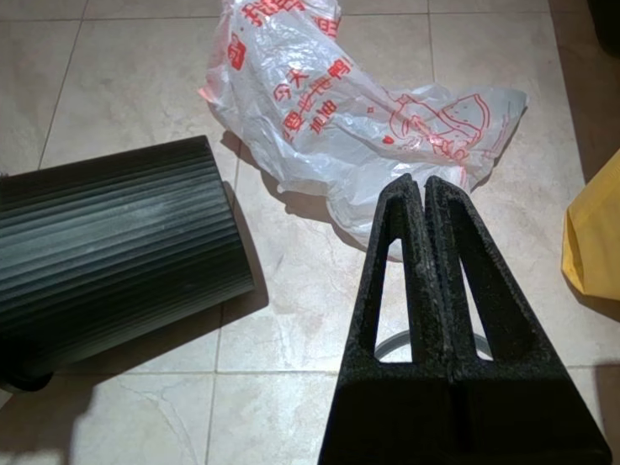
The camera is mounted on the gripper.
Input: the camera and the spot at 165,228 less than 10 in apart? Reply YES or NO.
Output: NO.
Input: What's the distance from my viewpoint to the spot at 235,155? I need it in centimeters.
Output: I'd estimate 81.4 cm.
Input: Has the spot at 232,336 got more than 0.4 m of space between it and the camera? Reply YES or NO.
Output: YES.
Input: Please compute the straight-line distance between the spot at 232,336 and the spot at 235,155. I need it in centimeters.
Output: 26.3 cm
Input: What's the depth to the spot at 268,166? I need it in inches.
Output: That's 27.6 in.
